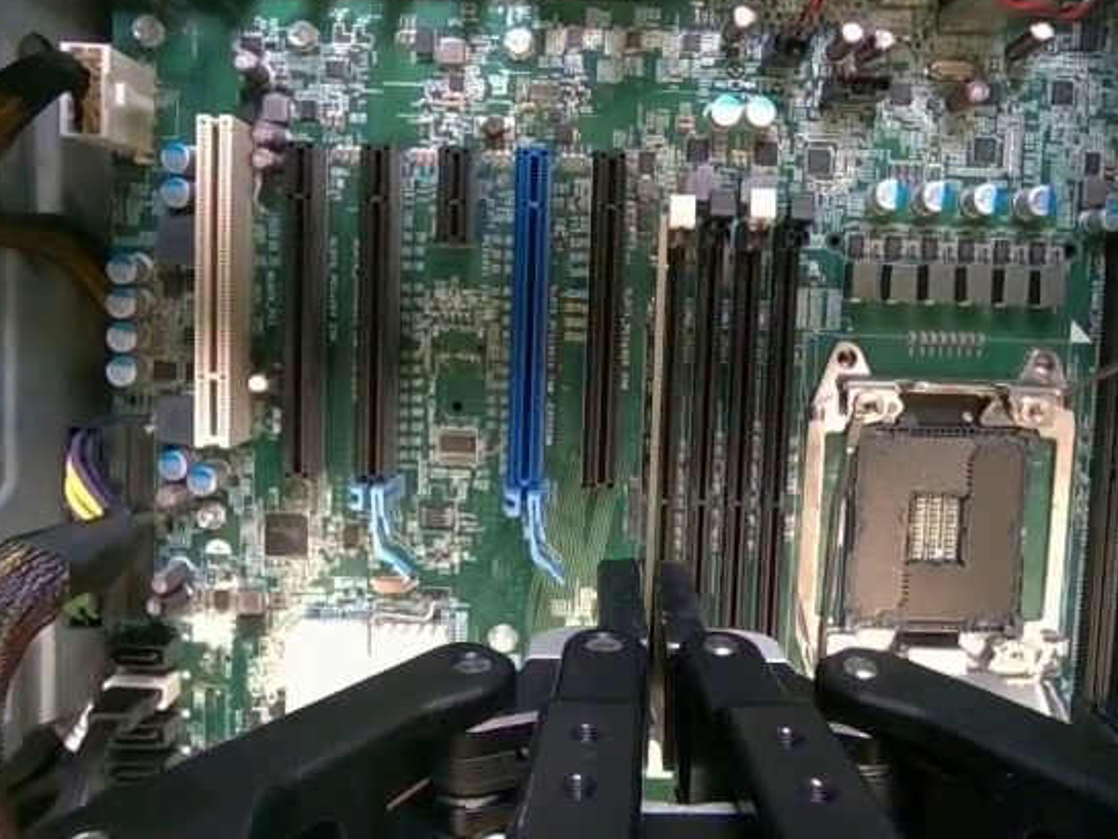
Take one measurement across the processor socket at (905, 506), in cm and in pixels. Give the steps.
Real size ≈ 7.6 cm
Edges: (803, 502), (1068, 513)
Apparent size = sqrt((1068 - 803)^2 + (513 - 502)^2) = 265 px
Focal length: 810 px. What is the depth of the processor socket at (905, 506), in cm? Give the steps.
Distance = focal length * real size / apparent size = 810 * 7.6 / 265 = 23.2 cm
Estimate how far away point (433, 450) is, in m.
0.222
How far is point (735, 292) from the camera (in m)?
0.218
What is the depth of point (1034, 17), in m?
0.216
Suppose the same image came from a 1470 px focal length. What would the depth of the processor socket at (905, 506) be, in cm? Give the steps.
Distance = focal length * real size / apparent size = 1470 * 7.6 / 265 = 42.2 cm
